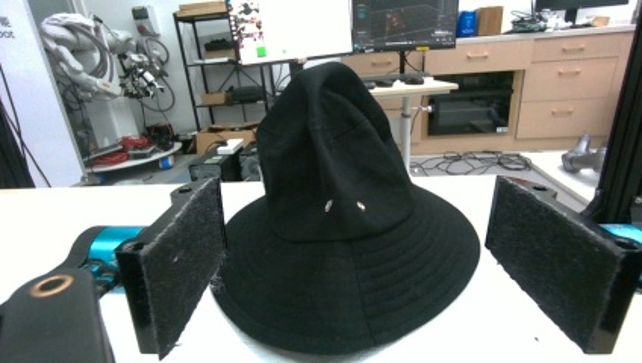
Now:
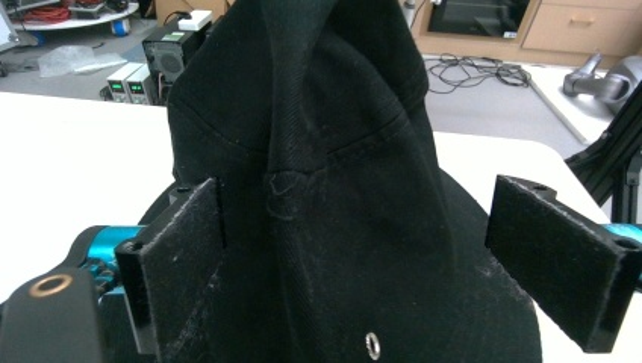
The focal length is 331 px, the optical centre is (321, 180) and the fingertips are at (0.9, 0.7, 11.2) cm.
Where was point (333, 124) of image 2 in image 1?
[335, 125]
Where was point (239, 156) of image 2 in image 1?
[294, 139]
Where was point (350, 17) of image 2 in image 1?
[337, 84]
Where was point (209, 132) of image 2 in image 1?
[277, 138]
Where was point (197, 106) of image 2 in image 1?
[272, 131]
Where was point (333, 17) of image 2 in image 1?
[329, 83]
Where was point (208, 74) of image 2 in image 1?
[275, 117]
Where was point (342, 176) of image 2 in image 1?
[342, 148]
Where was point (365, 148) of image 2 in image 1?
[351, 136]
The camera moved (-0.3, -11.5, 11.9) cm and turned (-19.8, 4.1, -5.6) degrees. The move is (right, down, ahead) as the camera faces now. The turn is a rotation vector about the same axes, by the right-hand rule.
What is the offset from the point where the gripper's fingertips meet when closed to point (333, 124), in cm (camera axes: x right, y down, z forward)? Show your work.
Same point in image 1: (335, 125)
Lens distortion: small
With the camera's turn undone = (335, 125) rotated by (19.8, -4.1, 5.6) degrees = (323, -4)
Parallax in y = -4 - 124 = -128 px
Pixels from centre = -4 - 180 = -184 px
Depth = (focal length * move down - pixels from centre * move ahead) / parallax = (331 * (-11.5) - (-184) * 11.9) / (-128) = (-3806.5 - (-2189.6)) / (-128) = -1616.9 / (-128) = 12.6 cm
Right of the camera = (x - centre x) * depth / focal length = (333 - 321) * 12.6 / 331 = 0.5 cm
Down from the camera = (y - centre y) * depth / focal length = (124 - 180) * 12.6 / 331 = -2.1 cm
From the fingertips = (right, down, depth) - fingertips = (0.5, -2.1, 12.6) - (0.9, 0.7, 11.2) = (-0.4, -2.8, 1.4) cm
Would closing now pinch that exact spot? no
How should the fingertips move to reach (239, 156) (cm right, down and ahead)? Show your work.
Same point in image 1: (294, 139)
Lens distortion: small
With the camera's turn undone = (294, 139) rotated by (19.8, -4.1, 5.6) degrees = (276, 7)
Parallax in y = 7 - 156 = -149 px
Pixels from centre = 7 - 180 = -173 px
Depth = (focal length * move down - pixels from centre * move ahead) / parallax = (331 * (-11.5) - (-173) * 11.9) / (-149) = (-3806.5 - (-2058.7)) / (-149) = -1747.8 / (-149) = 11.7 cm
Right of the camera = (x - centre x) * depth / focal length = (239 - 321) * 11.7 / 331 = -2.9 cm
Down from the camera = (y - centre y) * depth / focal length = (156 - 180) * 11.7 / 331 = -0.8 cm
From the fingertips = (right, down, depth) - fingertips = (-2.9, -0.8, 11.7) - (0.9, 0.7, 11.2) = (-3.8, -1.5, 0.5) cm
Would closing now pinch that exact spot? maybe
